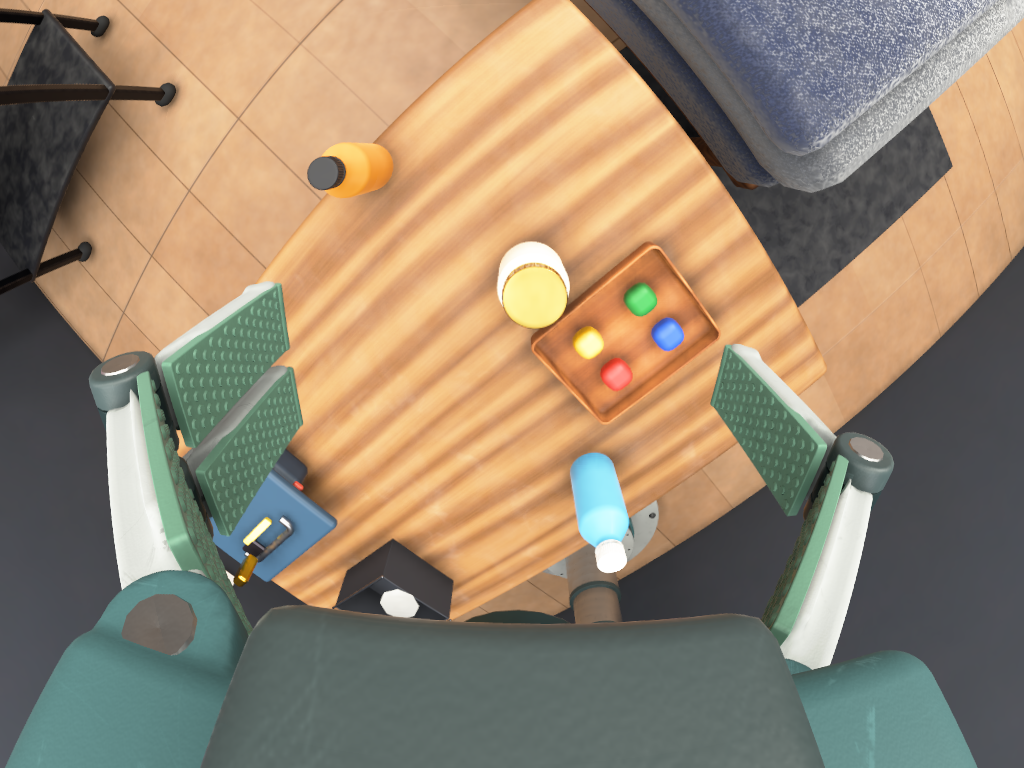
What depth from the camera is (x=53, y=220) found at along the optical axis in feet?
2.98

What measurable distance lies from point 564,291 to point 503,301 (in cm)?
5.6

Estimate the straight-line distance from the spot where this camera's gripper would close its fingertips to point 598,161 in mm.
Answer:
379

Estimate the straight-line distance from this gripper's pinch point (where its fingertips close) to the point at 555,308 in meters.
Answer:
0.27

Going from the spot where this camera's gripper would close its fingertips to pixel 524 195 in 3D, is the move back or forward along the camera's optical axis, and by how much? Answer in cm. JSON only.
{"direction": "forward", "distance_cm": 30.7}

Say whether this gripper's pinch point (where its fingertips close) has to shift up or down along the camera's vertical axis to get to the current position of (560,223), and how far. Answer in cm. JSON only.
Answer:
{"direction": "up", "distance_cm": 16.4}

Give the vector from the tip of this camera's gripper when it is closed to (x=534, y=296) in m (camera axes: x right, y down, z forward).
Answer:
(0.023, -0.071, 0.254)

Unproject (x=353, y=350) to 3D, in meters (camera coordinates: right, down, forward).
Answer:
(-0.191, -0.040, 0.563)

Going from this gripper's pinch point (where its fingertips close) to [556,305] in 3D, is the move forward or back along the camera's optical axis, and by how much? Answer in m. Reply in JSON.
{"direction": "forward", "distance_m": 0.258}

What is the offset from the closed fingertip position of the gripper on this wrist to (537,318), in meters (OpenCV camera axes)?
(0.026, -0.053, 0.263)

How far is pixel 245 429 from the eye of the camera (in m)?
0.14

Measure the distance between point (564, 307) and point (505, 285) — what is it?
0.06 metres

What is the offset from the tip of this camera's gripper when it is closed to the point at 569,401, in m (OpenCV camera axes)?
(0.073, 0.029, 0.418)

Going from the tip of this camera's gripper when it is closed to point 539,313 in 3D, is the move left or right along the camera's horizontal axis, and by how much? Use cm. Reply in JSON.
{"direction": "right", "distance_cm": 2.7}

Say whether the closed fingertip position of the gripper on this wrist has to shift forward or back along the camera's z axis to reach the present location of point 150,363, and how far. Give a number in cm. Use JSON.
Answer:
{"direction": "back", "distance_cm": 7.7}

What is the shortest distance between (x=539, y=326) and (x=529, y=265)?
0.06m

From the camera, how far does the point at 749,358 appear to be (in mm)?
159

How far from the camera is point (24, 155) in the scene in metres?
0.79

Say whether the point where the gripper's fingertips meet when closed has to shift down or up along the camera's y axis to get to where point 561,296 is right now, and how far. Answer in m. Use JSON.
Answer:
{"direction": "up", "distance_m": 0.072}

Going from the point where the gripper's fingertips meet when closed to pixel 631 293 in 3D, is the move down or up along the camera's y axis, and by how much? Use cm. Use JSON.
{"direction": "up", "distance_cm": 9.0}
